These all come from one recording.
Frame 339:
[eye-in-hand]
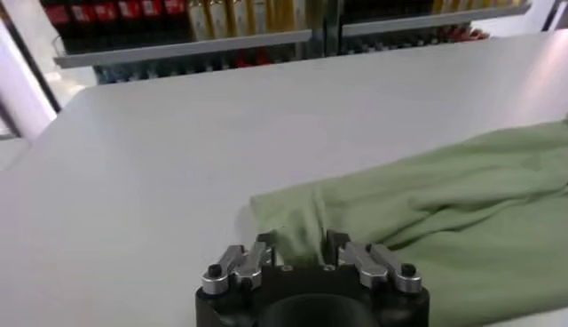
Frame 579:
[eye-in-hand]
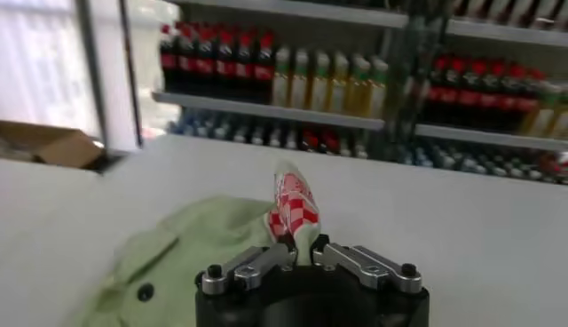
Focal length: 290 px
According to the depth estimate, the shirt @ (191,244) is 13.4 inches from the camera.
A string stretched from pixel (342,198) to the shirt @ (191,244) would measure 10.0 inches.
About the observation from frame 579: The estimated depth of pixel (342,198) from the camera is 19.1 inches.
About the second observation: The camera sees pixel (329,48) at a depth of 51.9 inches.
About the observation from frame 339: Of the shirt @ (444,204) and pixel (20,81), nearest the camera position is the shirt @ (444,204).
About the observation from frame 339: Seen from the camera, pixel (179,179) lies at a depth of 13.9 inches.
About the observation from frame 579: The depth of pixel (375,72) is 41.9 inches.
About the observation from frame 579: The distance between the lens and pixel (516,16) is 38.4 inches.
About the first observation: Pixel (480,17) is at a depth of 47.5 inches.
